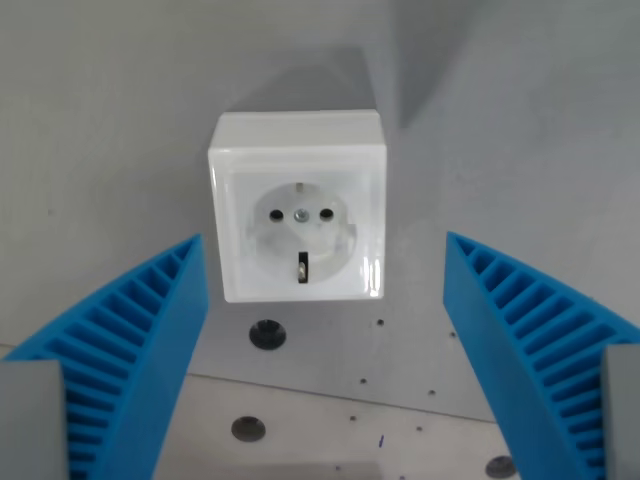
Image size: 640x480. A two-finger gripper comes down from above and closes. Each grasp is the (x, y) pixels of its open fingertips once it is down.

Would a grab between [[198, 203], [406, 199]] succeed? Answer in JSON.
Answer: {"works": true}

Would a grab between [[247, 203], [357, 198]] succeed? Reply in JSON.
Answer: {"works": false, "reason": "too_narrow"}

